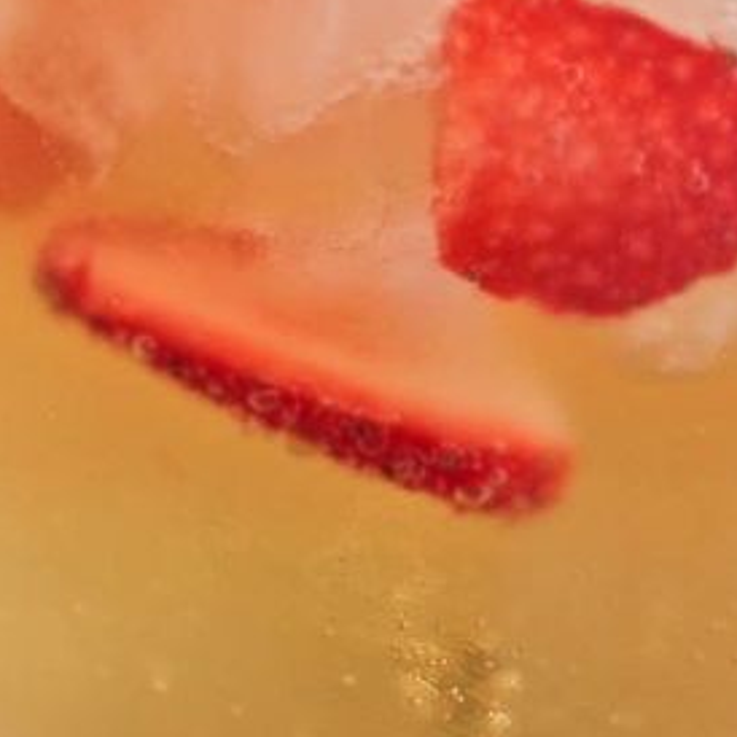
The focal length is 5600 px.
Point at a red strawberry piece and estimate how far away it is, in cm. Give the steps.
Pixel: (316, 361)
Edge pixels: (49, 243), (566, 474)
Size in the image = √((566 - 49)² + (474 - 243)²) = 566 px
Real size ≈ 4.0 cm
Depth = focal length × real size / size in the image = 5600 × 4.0 / 566 = 39.6 cm
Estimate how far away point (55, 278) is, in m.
0.401
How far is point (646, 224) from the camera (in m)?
0.386
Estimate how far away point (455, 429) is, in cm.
38.8
